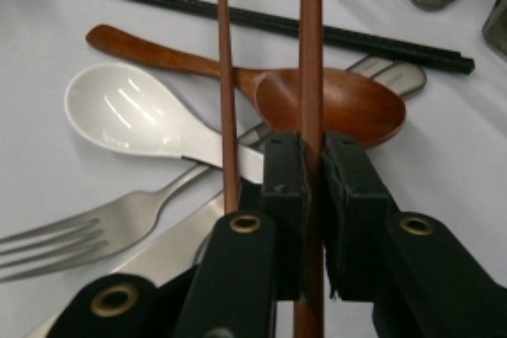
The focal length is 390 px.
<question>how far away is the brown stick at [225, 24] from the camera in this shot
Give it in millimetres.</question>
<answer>~201 mm</answer>
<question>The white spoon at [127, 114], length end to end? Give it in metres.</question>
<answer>~0.063 m</answer>
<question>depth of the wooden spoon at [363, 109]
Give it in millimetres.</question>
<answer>~156 mm</answer>
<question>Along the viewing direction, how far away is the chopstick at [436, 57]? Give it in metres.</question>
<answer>~0.182 m</answer>
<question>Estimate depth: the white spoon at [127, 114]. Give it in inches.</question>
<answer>~7.2 in</answer>
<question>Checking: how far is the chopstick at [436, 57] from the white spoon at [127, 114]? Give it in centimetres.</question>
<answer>~14.8 cm</answer>
